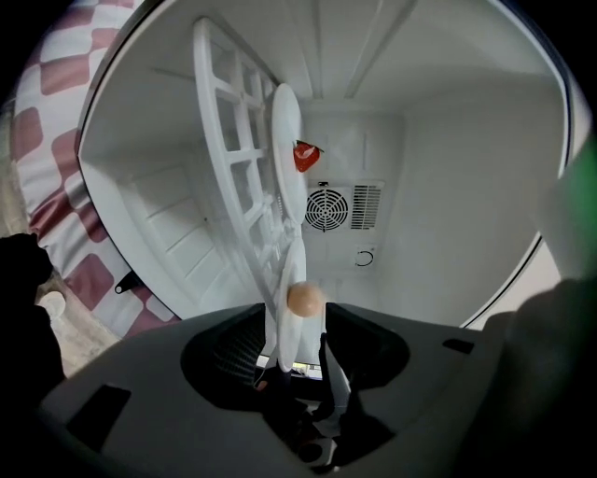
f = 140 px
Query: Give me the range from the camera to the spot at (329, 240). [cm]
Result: Approximately 28.9 cm.
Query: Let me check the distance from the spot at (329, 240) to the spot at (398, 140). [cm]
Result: Approximately 21.9 cm.
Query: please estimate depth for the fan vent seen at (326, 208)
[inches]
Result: Approximately 9.5 in.
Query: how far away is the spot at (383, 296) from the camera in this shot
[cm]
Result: Approximately 25.8 cm.
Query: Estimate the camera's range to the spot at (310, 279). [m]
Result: Approximately 0.334 m.
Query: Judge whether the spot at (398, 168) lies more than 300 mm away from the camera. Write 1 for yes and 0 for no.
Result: 0
